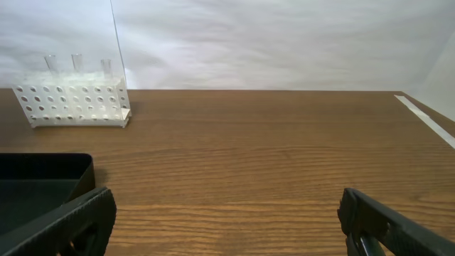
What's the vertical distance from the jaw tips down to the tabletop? 17 cm
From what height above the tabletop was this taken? 25 cm
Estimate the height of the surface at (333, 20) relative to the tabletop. 18 cm
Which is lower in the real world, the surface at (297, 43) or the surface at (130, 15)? The surface at (297, 43)
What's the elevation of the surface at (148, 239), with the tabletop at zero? 0 cm
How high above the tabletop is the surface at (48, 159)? 4 cm
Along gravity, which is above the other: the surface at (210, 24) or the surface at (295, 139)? The surface at (210, 24)
